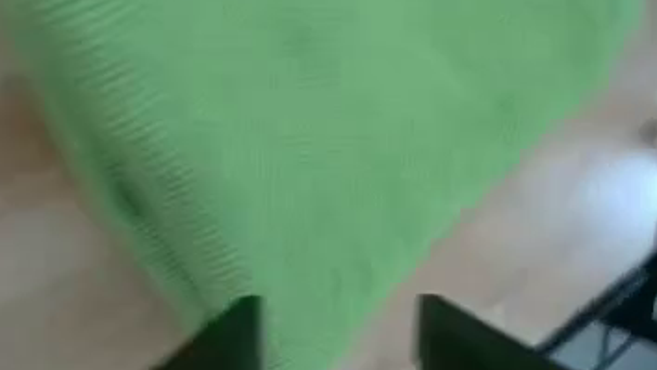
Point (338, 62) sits 16.8 cm from the camera.
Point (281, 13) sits 15.2 cm from the camera.
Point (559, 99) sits 25.2 cm from the camera.
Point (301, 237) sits 17.4 cm from the camera.
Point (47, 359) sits 13.4 cm from the camera.
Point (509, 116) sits 23.1 cm from the camera.
